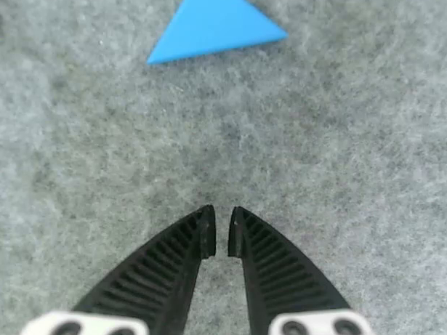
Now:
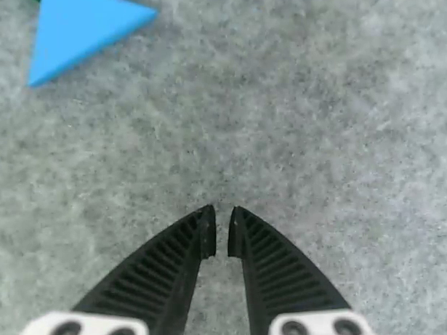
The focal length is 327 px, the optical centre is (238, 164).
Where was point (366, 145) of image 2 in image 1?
[415, 212]
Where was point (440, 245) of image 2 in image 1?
[441, 316]
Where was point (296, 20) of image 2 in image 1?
[397, 84]
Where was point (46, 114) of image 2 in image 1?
[145, 91]
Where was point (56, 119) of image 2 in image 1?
[153, 99]
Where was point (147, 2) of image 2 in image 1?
[276, 22]
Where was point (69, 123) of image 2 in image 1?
[164, 107]
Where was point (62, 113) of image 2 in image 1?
[161, 96]
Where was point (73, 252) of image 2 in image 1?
[124, 229]
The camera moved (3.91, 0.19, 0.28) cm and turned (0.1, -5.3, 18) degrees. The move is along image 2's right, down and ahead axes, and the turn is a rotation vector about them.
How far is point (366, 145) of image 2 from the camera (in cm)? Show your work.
In image 1: (415, 212)
Lens distortion: small
Corrected for the turn = (415, 212) rotated by (-0.1, 5.3, -18) degrees = (463, 150)
Parallax in x = 463 - 366 = 97 px
Pixels from centre = 463 - 238 = 225 px
Depth = (focal length * move right - pixels from centre * move ahead) / parallax = (327 * 3.91 - 225 * 0.28) / 97 = (1278.57 - 63) / 97 = 1215.57 / 97 = 12.5 cm
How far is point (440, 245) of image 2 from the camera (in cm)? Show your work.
In image 1: (441, 316)
Lens distortion: small
Corrected for the turn = (441, 316) rotated by (-0.1, 5.3, -18) degrees = (527, 247)
Parallax in x = 527 - 440 = 87 px
Pixels from centre = 527 - 238 = 289 px
Depth = (focal length * move right - pixels from centre * move ahead) / parallax = (327 * 3.91 - 289 * 0.28) / 87 = (1278.57 - 80.92) / 87 = 1197.65 / 87 = 13.8 cm
